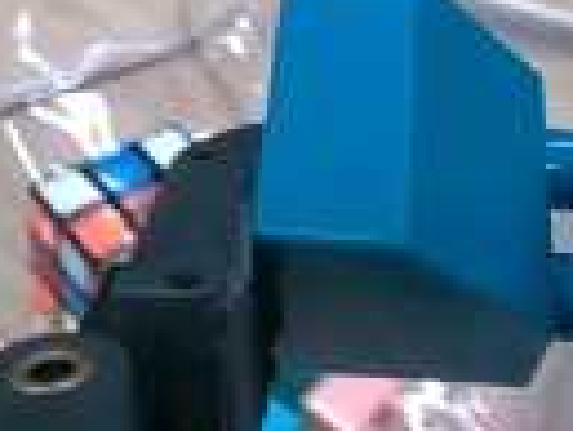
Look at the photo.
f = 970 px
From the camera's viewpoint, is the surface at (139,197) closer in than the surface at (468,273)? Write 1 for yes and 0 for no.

0

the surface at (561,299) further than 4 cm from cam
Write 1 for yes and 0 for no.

1

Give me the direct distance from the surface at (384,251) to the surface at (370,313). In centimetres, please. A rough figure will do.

1 cm

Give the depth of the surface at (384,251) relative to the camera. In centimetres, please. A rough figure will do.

8 cm

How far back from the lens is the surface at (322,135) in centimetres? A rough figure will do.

9 cm

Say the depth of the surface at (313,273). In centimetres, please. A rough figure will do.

8 cm

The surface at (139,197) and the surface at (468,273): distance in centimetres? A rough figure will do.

23 cm

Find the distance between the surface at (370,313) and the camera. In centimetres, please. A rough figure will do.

9 cm

